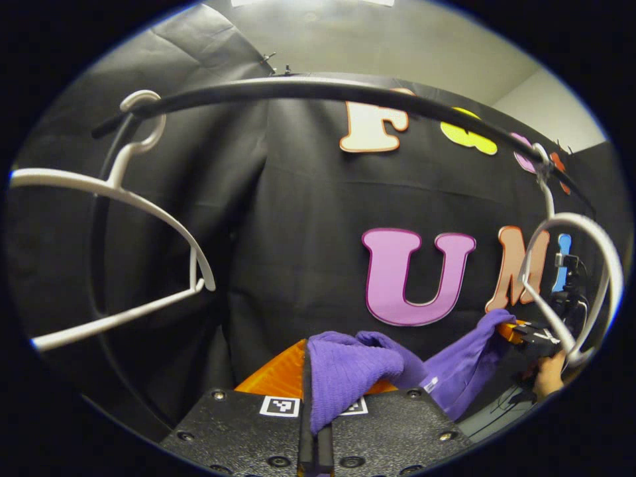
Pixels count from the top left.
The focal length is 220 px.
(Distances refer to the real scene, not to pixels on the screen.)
(1) How distant is point x=387, y=236 from point x=448, y=143? No need to be exact. Tell me briefly.
Solution: Approximately 40 cm.
(2) I'd like the distance from the camera to point x=387, y=236. No need to be exact. Tell me briefly.
Solution: Roughly 50 cm from the viewpoint.
(3) point x=378, y=223 vs point x=187, y=358, which is further away
Answer in a sentence.
Solution: Point x=378, y=223 is deeper.
(4) For my depth test, please say which of point x=280, y=144 and point x=156, y=148 is the farther object. Answer in a sentence.
Solution: That would be point x=280, y=144.
